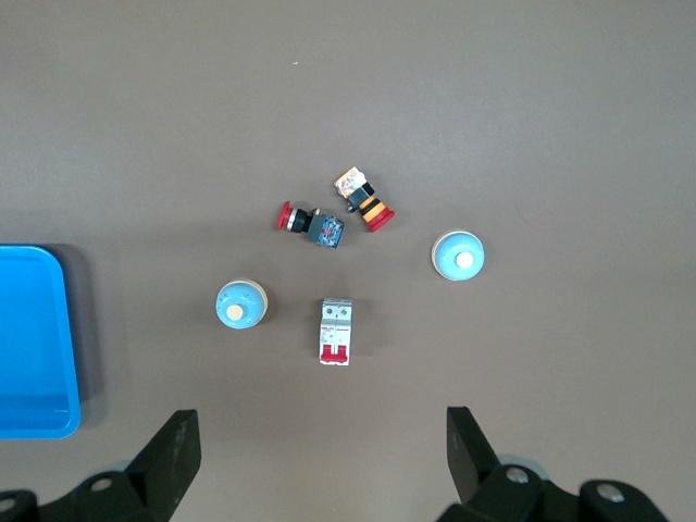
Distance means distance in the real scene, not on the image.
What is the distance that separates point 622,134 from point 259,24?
0.455m

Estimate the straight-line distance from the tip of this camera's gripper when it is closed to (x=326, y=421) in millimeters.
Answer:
451

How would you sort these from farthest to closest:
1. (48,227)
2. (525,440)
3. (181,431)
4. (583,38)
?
(525,440) > (48,227) > (583,38) > (181,431)

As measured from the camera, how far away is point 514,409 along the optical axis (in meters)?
0.577

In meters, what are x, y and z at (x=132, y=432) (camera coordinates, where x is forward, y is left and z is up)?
(0.592, 0.310, -0.241)

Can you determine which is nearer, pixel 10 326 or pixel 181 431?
pixel 181 431

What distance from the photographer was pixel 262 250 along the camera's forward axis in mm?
540

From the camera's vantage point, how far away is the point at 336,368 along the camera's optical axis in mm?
569

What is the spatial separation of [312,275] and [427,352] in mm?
185

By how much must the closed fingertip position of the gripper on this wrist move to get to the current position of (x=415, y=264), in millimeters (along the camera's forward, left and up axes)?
(377, -95, 57)

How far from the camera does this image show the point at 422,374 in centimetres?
56.9

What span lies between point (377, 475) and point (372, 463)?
2.1cm

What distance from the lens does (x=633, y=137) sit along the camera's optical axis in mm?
507

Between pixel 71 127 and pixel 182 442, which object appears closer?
pixel 182 442

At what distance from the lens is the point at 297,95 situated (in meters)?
0.504

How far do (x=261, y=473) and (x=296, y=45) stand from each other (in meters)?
0.574

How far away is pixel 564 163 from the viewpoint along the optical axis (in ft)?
1.688

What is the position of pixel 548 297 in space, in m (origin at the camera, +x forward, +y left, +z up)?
(0.546, -0.258, -0.045)

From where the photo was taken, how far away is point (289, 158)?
518 millimetres

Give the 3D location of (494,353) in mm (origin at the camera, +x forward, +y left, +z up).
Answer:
(562, -192, -122)

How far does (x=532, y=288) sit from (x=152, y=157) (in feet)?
1.671

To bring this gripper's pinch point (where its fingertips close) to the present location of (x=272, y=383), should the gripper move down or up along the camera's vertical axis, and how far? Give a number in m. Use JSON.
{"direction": "down", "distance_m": 0.105}

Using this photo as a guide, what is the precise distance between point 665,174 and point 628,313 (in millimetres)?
181

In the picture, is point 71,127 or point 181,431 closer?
point 181,431

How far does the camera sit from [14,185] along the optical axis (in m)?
0.528

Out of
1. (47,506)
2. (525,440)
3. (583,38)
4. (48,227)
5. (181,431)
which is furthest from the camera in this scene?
(525,440)

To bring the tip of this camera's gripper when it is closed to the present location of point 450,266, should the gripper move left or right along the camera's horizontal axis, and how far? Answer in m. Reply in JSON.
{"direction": "right", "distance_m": 0.131}
